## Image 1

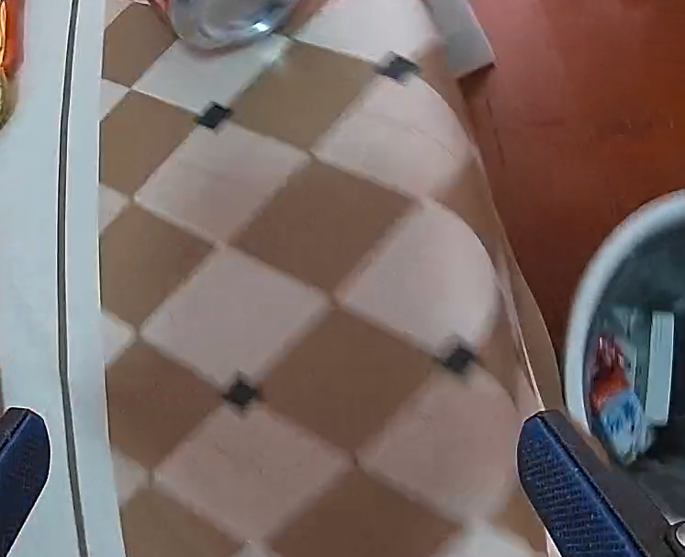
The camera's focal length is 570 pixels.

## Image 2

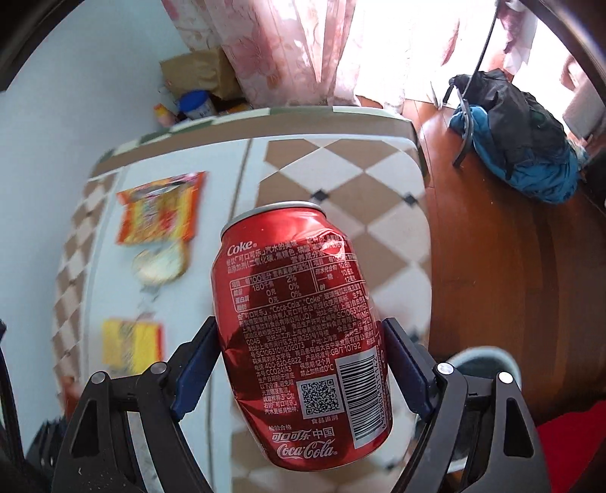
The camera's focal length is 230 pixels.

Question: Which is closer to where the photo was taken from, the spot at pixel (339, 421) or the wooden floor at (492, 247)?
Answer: the spot at pixel (339, 421)

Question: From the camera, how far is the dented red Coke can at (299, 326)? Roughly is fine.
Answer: around 8cm

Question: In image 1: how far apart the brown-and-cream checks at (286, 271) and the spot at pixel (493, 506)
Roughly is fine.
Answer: around 12cm

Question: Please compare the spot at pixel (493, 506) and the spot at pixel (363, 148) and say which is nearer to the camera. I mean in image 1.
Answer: the spot at pixel (493, 506)

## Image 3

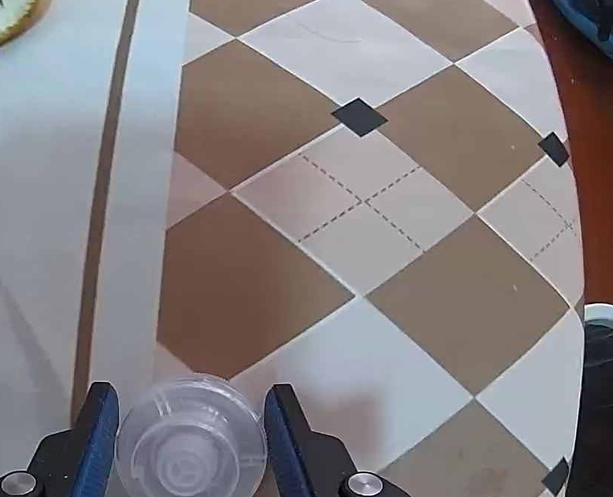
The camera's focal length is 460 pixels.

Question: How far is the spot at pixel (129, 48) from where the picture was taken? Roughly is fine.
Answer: around 15cm

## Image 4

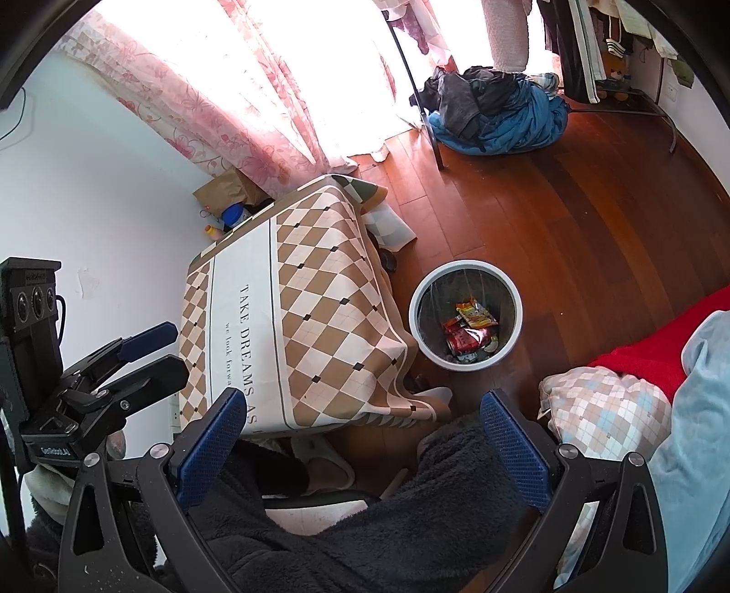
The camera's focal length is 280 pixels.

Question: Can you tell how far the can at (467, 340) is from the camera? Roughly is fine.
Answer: around 71cm

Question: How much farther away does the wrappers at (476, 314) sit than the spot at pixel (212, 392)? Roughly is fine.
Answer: around 13cm

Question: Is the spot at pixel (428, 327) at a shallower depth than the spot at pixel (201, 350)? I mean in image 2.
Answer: no

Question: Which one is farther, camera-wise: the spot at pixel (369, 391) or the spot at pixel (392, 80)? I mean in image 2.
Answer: the spot at pixel (392, 80)

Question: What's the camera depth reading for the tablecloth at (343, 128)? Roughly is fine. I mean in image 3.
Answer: around 15cm

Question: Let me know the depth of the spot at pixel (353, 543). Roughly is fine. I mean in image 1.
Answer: around 20cm

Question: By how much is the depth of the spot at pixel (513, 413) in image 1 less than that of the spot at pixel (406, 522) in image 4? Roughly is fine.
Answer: 8cm

